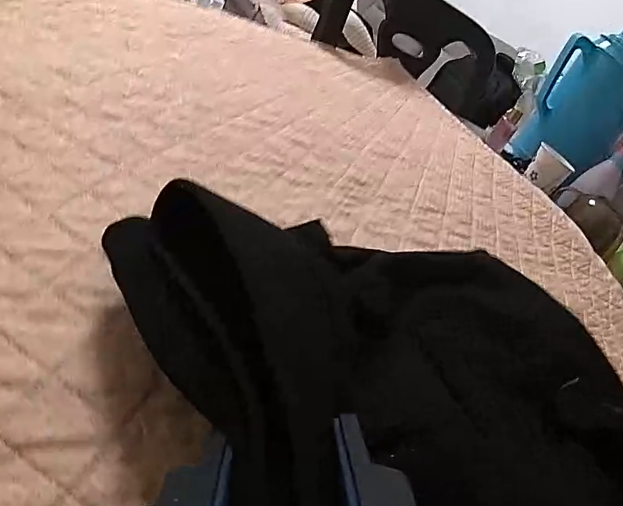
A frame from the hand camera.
### In this picture, how far from the camera is the blue thermos jug at [586, 93]? Tell me briefly.
The depth is 27.8 inches.

### How far off is the point at [331, 8] from whoever took this picture? Tell me briefly.
It's roughly 28.1 inches from the lens.

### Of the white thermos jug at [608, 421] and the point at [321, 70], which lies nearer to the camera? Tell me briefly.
There isn't a white thermos jug in this view.

